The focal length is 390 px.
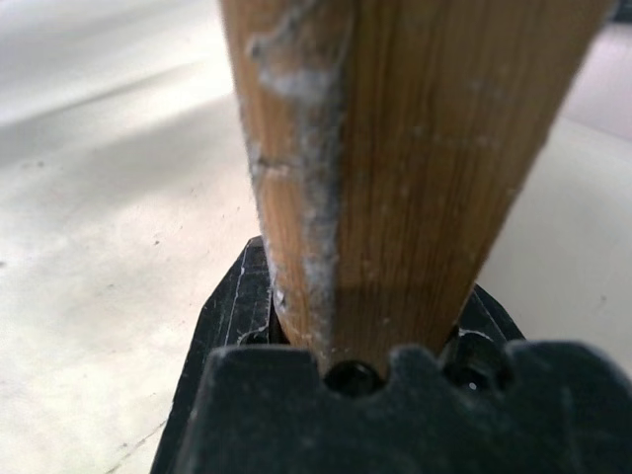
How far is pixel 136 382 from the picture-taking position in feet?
0.387

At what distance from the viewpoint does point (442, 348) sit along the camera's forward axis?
0.224ft

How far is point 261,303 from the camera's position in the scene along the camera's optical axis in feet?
0.228

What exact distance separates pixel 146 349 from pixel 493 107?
120mm

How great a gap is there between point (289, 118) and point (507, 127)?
31 millimetres

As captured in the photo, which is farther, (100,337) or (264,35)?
(100,337)

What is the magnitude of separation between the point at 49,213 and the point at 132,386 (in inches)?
4.38

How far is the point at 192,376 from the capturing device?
0.198ft

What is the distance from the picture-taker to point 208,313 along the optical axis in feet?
0.227

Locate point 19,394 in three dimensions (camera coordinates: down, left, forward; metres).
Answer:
(0.049, 0.091, 0.120)

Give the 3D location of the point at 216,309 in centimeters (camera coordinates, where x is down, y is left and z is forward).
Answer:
(1.3, 1.7, 7.0)

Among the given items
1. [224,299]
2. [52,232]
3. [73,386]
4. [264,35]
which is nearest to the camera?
[264,35]

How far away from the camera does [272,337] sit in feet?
0.213

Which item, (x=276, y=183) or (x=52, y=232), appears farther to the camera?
(x=52, y=232)

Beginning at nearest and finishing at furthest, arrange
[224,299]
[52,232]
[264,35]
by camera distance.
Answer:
[264,35] < [224,299] < [52,232]

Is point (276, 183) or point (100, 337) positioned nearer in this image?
point (276, 183)

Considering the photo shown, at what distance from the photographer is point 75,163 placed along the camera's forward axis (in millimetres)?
206

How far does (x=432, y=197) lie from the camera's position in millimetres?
61

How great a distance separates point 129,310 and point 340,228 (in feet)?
0.347

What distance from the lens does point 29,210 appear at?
0.610 ft

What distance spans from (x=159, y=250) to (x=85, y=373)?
0.053 meters

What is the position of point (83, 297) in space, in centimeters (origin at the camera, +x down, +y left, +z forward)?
(2.3, 8.5, 14.5)
